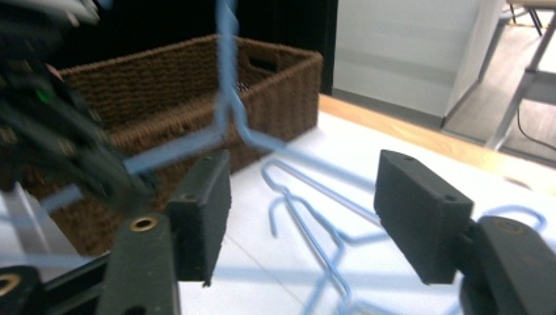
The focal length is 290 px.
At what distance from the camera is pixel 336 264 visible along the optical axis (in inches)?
10.93

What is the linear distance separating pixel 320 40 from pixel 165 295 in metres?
1.740

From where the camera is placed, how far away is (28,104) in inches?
6.38

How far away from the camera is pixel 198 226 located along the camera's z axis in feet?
0.235

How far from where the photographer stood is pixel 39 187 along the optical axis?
0.230 m

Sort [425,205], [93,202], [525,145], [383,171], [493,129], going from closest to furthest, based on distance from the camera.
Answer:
[425,205]
[383,171]
[93,202]
[525,145]
[493,129]

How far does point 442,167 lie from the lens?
0.389 meters

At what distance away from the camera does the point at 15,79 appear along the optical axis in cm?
15.9

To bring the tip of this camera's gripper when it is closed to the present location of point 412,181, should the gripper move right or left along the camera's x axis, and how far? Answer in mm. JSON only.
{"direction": "right", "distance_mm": 30}

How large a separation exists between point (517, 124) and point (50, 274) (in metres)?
2.137

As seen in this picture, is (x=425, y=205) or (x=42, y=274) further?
(x=42, y=274)

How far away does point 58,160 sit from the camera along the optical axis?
0.142m

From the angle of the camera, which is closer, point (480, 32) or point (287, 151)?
point (287, 151)

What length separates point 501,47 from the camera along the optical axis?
282.4 centimetres

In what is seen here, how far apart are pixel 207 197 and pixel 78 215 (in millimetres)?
253

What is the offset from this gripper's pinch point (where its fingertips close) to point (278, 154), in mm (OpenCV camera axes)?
(-7, -11, 318)

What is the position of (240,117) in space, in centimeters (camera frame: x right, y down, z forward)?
(-4.6, -4.9, 35.6)

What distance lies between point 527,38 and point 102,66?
408.4 cm

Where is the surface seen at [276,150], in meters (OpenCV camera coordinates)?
(-0.002, -0.010, 0.436)

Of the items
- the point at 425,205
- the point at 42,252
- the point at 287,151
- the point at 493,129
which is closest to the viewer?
the point at 425,205

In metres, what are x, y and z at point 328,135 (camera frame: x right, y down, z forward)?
(0.084, -0.035, 0.467)

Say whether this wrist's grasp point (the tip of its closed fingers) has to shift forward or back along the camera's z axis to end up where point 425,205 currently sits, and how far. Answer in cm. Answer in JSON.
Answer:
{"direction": "back", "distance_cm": 3.7}

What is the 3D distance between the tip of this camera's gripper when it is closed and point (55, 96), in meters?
0.164

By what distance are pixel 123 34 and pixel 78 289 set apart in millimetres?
1055

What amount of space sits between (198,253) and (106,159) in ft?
0.369

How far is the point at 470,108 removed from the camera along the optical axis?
6.035 ft

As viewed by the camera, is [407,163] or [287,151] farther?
[287,151]
